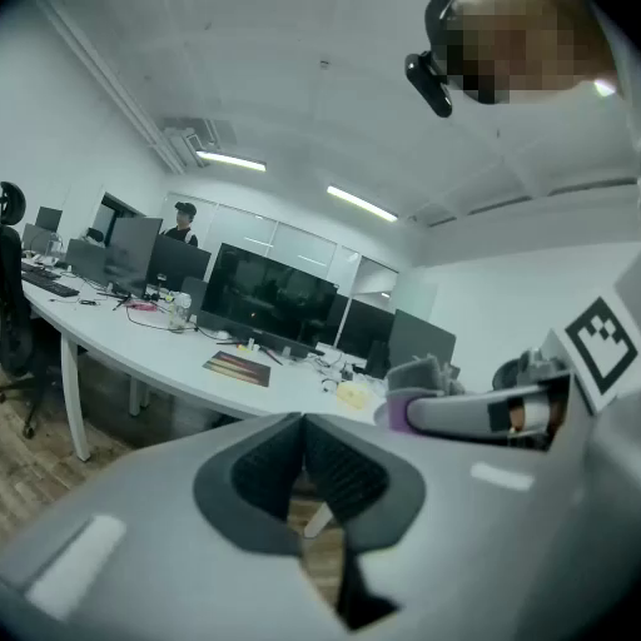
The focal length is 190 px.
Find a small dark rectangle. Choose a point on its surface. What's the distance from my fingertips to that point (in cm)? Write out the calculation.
Where the fingertips would meet: at (313, 406), depth ≈ 11.0 cm
Small dark rectangle: at (238, 368), depth ≈ 68.1 cm
Ahead = object depth - fingertip depth = 68.1 - 11.0 = 57.1 cm
Right of the fingertips ≈ -24.3 cm
Down from the fingertips ≈ 13.1 cm
Straight-line distance = sqrt(ahead^2 + right^2 + down^2) = sqrt(57.1^2 + (-24.3)^2 + 13.1^2) = 63.4 cm
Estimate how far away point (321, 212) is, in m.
3.398
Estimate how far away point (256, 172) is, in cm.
316.5
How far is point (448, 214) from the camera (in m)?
2.853
